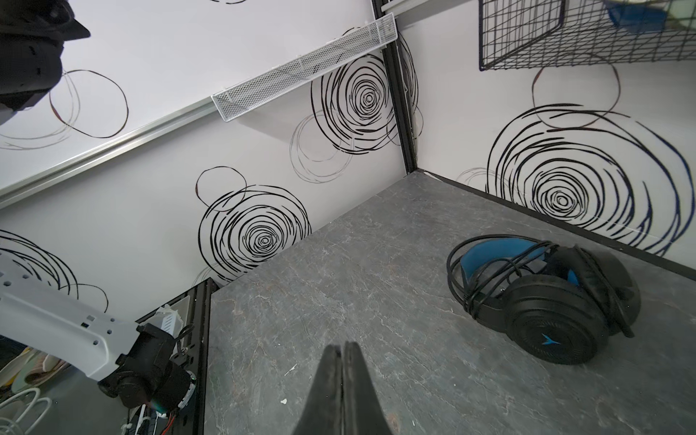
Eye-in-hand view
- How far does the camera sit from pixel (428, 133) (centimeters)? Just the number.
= 74.4
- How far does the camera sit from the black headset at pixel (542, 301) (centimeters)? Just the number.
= 28.1
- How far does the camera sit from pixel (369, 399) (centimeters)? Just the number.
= 6.5
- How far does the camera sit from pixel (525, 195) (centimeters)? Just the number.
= 54.5
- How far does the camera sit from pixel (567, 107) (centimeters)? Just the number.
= 41.5
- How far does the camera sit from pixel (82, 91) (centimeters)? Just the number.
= 47.9
